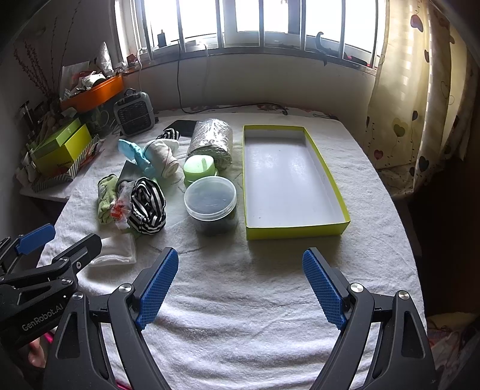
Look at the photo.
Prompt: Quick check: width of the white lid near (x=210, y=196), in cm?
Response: About 6.7 cm.

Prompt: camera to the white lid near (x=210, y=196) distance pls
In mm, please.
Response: About 236 mm.

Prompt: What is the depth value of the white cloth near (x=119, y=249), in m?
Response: About 0.229 m.

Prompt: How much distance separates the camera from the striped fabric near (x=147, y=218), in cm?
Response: About 24.8 cm.

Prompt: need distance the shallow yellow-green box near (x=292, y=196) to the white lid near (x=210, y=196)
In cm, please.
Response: About 14.3 cm.

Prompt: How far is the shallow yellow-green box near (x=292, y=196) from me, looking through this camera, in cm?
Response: About 30.2 cm.

